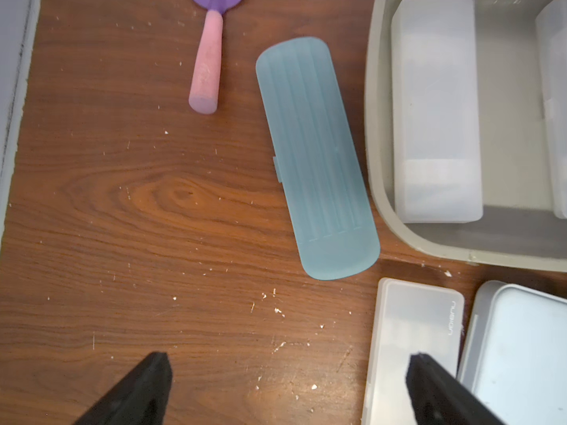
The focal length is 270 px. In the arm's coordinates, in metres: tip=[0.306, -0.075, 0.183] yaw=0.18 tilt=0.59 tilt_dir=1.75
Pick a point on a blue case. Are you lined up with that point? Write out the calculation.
Blue case: pixel (318, 170)
Spot straight below the gripper: (288, 277)
Gap right in the picture ≈ 0.029 m
Gap up in the picture ≈ 0.096 m
Picture right, in the arm's axes = (cos(yaw), sin(yaw)) = (cos(0.18), sin(0.18)) = (0.984, 0.179)
Picture up, in the arm's axes = (-sin(yaw), cos(yaw)) = (-0.179, 0.984)
Move = gap right × picture right + gap up × picture up = 0.029 × (0.984, 0.179) + 0.096 × (-0.179, 0.984) = (0.011, 0.100) m
Target = tip + move = (0.306, -0.075) + (0.011, 0.100) = (0.317, 0.025) m
Length of the move = √(0.011² + 0.100²) = 0.101 m
Lined up (within 0.02 m)? 0.101 ≥ 0.02, so no
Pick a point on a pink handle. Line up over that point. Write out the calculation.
Pink handle: pixel (205, 85)
Spot straight below the gripper: (288, 277)
Gap right in the picture ≈ -0.078 m
Gap up in the picture ≈ 0.170 m
Picture right, in the arm's axes = (cos(yaw), sin(yaw)) = (cos(0.18), sin(0.18)) = (0.984, 0.179)
Picture up, in the arm's axes = (-sin(yaw), cos(yaw)) = (-0.179, 0.984)
Move = gap right × picture right + gap up × picture up = -0.078 × (0.984, 0.179) + 0.170 × (-0.179, 0.984) = (-0.107, 0.153) m
Target = tip + move = (0.306, -0.075) + (-0.107, 0.153) = (0.199, 0.078) m
Length of the move = √((-0.107)² + 0.153²) = 0.187 m
Already lined up (within 0.02 m)? 0.187 ≥ 0.02, so no
